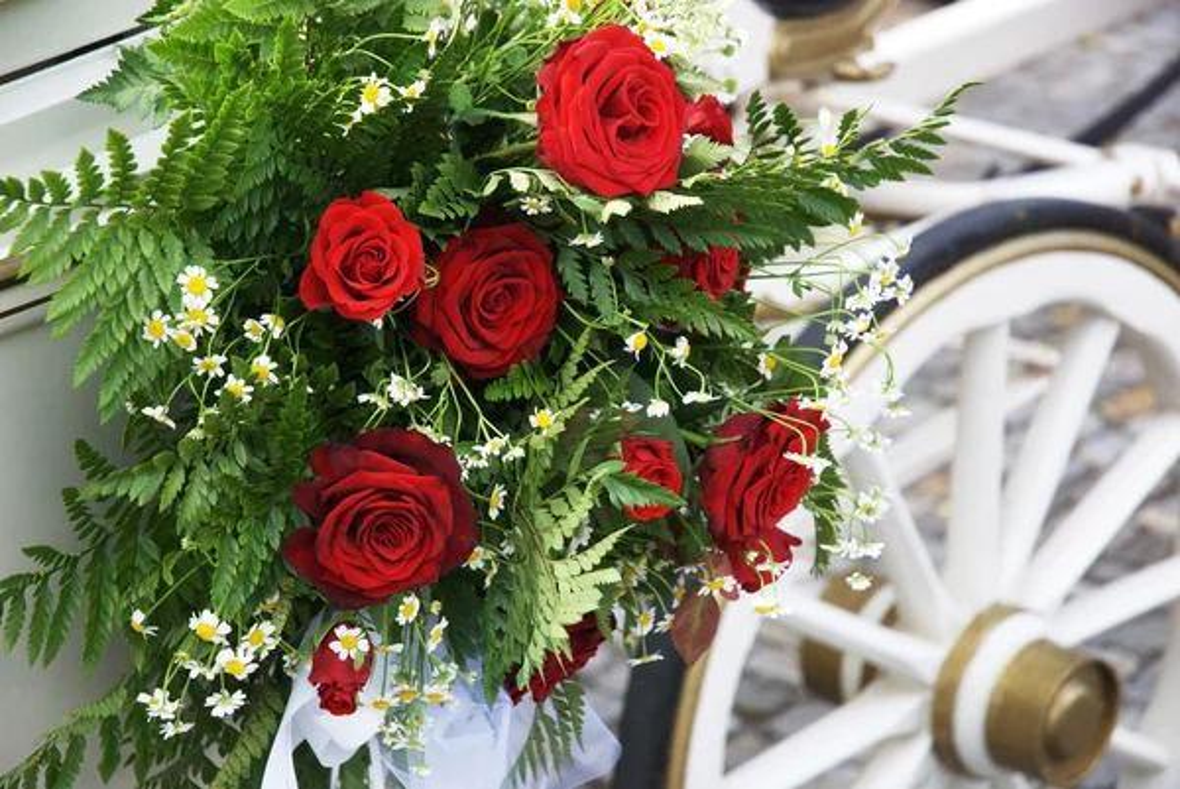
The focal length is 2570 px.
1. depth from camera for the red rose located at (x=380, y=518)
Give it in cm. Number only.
123.4
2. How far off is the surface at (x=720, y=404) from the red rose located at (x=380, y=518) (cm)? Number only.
22.3
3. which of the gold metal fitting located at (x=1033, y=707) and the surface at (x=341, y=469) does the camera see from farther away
gold metal fitting located at (x=1033, y=707)
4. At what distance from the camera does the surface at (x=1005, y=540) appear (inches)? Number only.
70.0
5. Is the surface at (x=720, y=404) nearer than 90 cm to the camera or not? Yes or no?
no
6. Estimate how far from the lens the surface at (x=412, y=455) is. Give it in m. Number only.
1.251
